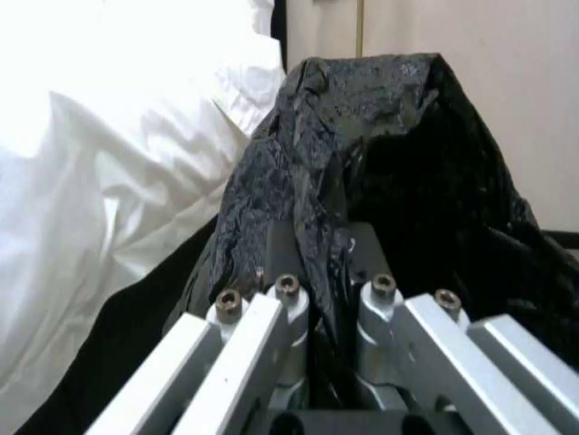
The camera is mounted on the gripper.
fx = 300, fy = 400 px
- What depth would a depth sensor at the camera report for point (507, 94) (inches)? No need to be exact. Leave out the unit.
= 38
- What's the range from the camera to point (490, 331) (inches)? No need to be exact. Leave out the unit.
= 3
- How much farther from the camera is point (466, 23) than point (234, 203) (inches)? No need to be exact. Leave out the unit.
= 32
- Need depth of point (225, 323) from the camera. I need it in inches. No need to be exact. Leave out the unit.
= 3
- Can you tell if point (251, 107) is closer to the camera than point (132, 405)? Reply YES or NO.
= NO
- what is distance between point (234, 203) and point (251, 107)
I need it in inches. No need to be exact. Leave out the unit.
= 19
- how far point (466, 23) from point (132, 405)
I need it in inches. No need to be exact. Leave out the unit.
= 47
